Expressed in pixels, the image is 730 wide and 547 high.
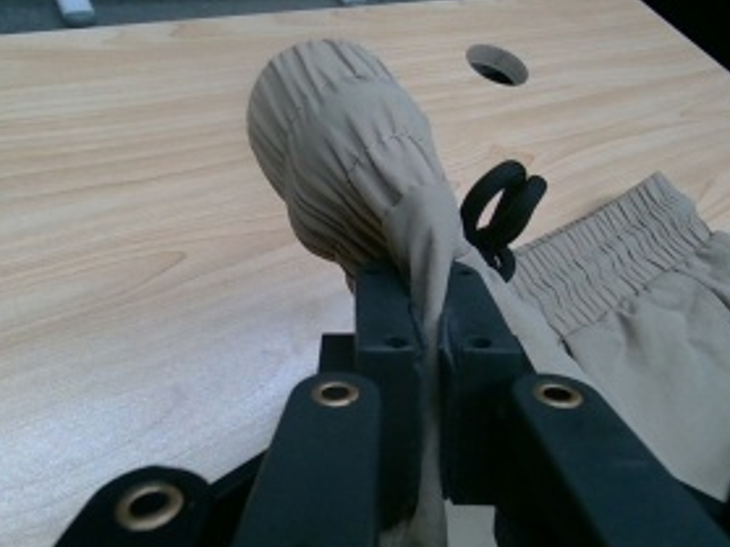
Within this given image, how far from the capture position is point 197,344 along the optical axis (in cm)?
23.5

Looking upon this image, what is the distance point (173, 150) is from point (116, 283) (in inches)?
3.42

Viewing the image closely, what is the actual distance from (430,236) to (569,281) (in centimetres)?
23.0

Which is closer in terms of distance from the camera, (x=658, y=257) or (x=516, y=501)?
(x=516, y=501)

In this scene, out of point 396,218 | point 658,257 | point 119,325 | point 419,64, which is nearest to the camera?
point 396,218

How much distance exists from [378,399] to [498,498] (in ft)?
0.087

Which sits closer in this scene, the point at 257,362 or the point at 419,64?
the point at 257,362

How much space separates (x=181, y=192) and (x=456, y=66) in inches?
9.13

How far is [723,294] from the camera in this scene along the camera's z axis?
0.327 m

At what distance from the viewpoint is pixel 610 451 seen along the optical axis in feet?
0.202

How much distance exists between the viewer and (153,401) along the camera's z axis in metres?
0.216

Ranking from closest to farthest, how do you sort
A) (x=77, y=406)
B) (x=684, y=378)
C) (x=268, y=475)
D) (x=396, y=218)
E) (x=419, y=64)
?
(x=268, y=475), (x=396, y=218), (x=77, y=406), (x=684, y=378), (x=419, y=64)

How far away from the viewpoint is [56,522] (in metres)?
0.185

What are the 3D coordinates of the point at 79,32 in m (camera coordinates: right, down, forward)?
(-0.168, -0.142, 0.329)

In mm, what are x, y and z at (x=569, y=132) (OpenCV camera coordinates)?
(142, -99, 398)

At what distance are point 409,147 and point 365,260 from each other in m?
0.027

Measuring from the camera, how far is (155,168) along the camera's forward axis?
11.17 inches

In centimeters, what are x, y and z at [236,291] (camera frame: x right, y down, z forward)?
(-5.8, 0.8, 25.4)

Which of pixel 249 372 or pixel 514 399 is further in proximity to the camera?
pixel 249 372

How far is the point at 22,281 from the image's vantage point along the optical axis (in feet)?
0.755

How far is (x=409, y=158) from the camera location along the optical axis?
0.109 meters

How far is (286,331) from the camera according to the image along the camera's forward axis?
0.817 feet

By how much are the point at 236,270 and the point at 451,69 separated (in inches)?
9.40
